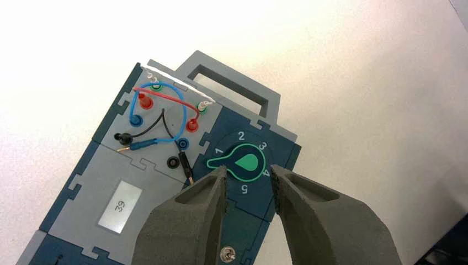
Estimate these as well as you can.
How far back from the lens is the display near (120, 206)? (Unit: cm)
25.9
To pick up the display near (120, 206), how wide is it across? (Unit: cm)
2.6
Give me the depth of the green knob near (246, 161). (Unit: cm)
26.9
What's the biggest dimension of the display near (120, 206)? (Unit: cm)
5.1
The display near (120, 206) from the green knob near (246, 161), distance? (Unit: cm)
14.6
